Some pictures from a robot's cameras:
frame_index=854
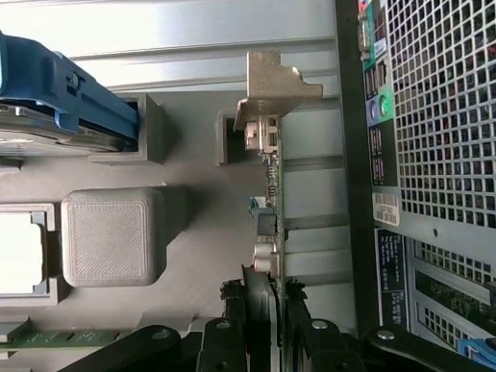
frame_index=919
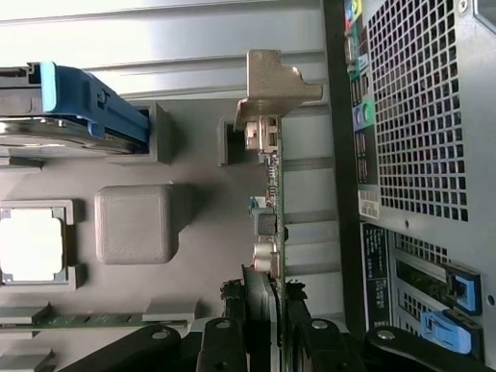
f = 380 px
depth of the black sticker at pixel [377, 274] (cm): 27
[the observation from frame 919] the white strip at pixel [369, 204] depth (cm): 25
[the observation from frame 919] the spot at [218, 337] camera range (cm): 10
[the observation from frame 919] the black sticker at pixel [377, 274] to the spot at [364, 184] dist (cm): 7
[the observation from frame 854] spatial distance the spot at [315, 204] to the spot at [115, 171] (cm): 14
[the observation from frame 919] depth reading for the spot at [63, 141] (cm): 16
